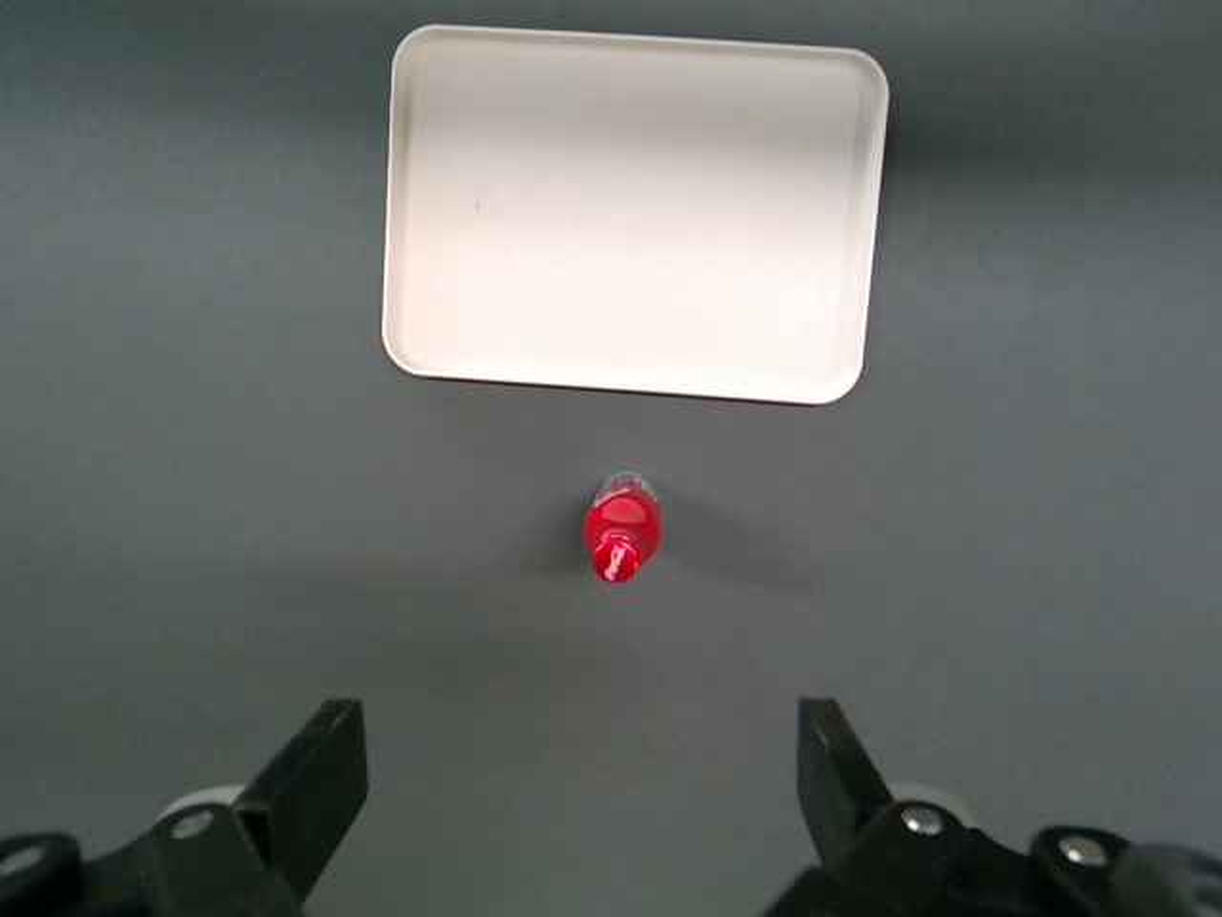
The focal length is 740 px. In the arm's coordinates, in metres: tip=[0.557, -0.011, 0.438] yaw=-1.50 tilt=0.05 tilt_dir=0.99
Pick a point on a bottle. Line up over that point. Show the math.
Bottle: pixel (625, 514)
Spot straight below the gripper: (629, 481)
Gap right in the picture ≈ -0.001 m
Gap up in the picture ≈ -0.013 m
Picture right, in the arm's axes = (cos(yaw), sin(yaw)) = (cos(-1.50), sin(-1.50)) = (0.071, -0.997)
Picture up, in the arm's axes = (-sin(yaw), cos(yaw)) = (0.997, 0.071)
Move = gap right × picture right + gap up × picture up = -0.001 × (0.071, -0.997) + (-0.013) × (0.997, 0.071) = (-0.013, 0.000) m
Goal = tip + move = (0.557, -0.011) + (-0.013, 0.000) = (0.544, -0.011) m
Distance to move = √((-0.013)² + 0.000²) = 0.013 m
Lined up to begin with (within 0.02 m)? 0.013 < 0.02, so yes
